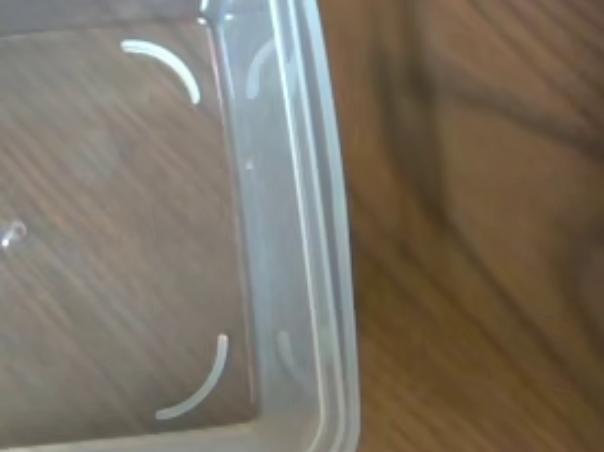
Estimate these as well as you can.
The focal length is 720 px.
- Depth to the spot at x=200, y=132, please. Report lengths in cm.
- Estimated at 27.7cm.
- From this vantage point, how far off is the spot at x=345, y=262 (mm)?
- It's about 167mm away.
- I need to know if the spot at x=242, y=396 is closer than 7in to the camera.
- no
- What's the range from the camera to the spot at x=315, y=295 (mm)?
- Somewhere near 164mm.
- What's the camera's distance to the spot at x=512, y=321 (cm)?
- Depth: 27.8cm.
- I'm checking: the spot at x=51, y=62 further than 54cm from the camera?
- no
